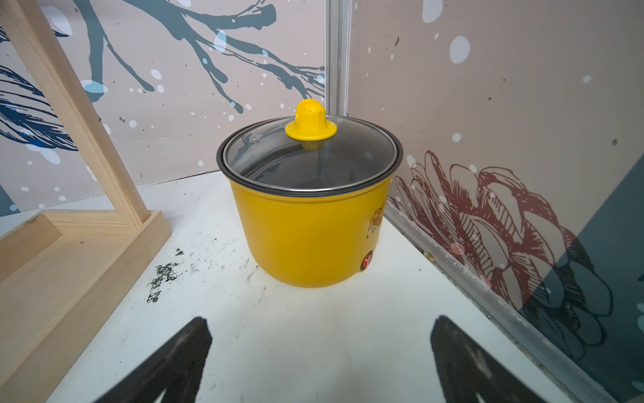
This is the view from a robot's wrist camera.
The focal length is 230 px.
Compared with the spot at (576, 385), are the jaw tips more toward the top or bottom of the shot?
top
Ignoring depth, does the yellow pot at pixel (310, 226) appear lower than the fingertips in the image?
no
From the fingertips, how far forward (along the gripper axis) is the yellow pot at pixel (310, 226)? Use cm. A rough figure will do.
9 centimetres
